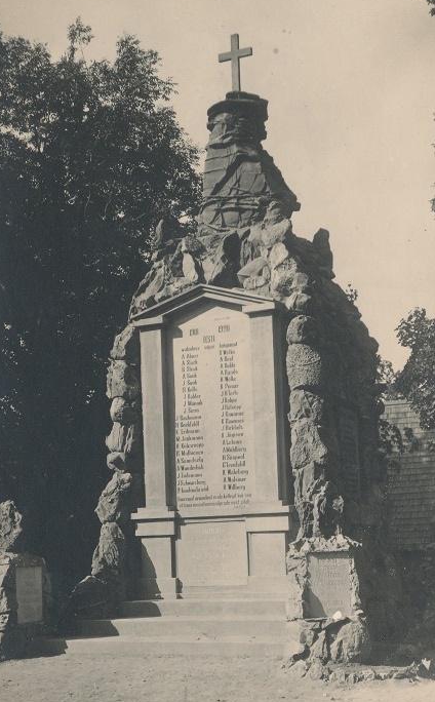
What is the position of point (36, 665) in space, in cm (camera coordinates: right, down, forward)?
(-195, 339, 1106)

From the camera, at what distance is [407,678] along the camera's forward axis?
30.6 feet

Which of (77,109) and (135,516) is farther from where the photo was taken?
(77,109)

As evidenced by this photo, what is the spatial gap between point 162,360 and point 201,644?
379 centimetres

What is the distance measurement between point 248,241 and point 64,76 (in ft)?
25.8

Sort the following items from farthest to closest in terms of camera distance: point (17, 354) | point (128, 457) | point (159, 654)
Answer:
point (17, 354), point (128, 457), point (159, 654)

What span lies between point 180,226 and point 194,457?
587 cm

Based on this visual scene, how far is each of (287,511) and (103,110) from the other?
10.6 m

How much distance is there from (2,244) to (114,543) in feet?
25.4

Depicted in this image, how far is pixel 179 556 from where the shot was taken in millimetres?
12653

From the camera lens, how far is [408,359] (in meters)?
16.9

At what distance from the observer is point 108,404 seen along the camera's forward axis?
756 inches

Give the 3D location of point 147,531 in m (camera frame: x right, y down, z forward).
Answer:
(-0.88, 2.25, 12.79)

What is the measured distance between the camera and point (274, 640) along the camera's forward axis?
10696 mm

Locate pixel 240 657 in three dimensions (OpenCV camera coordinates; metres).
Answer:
(0.24, 3.17, 10.58)

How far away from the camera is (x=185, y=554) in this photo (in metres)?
12.6

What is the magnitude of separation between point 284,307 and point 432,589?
4.57 metres

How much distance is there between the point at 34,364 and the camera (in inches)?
744

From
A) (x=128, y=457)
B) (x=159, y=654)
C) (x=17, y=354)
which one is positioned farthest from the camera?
(x=17, y=354)

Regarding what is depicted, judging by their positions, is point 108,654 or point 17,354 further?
point 17,354

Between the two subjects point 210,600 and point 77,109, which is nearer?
point 210,600

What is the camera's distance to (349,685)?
30.3ft

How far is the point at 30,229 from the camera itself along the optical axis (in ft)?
62.2
